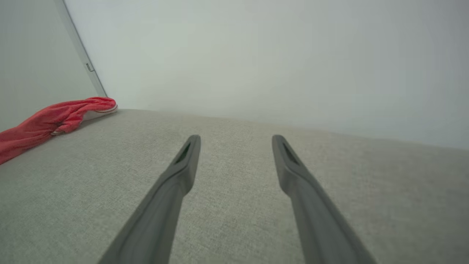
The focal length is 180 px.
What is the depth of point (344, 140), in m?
0.27
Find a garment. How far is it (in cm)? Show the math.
Position in the image: (57, 119)
Opposite edges: (46, 107), (58, 134)
Apparent span = √((58 − 46)² + (134 − 107)²) = 30 px
Actual span ≈ 6.2 cm
Depth = focal length × actual span / apparent span = 180 × 6.2 / 30 = 37.2 cm
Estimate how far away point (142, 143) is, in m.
0.31
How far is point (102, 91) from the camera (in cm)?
80.8
